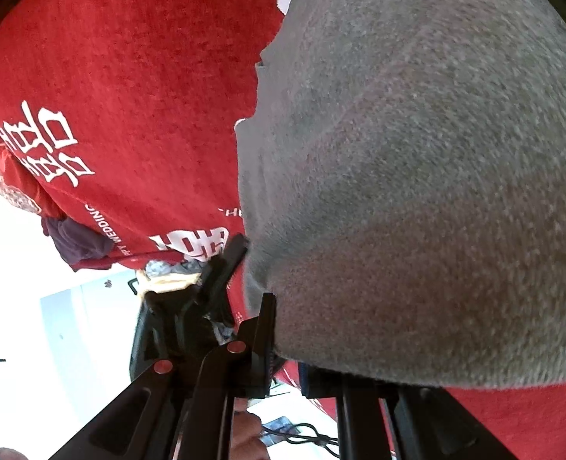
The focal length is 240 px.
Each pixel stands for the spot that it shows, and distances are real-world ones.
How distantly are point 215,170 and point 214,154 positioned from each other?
45 millimetres

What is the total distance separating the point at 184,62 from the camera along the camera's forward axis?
19.2 cm

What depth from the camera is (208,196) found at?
0.470m

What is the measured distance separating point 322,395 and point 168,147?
358 millimetres

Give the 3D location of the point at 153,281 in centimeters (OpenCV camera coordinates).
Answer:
(-58.5, 22.6, 94.6)

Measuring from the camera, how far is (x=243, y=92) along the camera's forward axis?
0.257m

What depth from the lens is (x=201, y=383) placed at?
60 mm

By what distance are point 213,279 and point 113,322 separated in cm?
315.4

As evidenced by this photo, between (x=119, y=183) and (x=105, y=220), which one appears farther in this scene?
(x=105, y=220)

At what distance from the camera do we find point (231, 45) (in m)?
0.190

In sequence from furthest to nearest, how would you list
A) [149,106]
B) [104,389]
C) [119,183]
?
[104,389], [119,183], [149,106]

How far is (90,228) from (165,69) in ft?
2.050

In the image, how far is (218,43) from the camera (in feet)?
0.602

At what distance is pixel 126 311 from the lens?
2.363 metres

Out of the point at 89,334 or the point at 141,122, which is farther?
the point at 89,334

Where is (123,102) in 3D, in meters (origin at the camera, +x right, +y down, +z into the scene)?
(-0.199, -0.162, 0.218)

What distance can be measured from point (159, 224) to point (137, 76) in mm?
448

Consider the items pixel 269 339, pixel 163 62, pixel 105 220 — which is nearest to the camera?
pixel 269 339

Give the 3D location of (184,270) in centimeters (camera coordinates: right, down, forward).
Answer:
(-39.3, 15.9, 88.2)

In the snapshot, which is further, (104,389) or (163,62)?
(104,389)

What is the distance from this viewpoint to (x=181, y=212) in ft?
1.763

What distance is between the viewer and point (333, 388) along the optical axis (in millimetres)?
66

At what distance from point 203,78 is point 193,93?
2.6cm
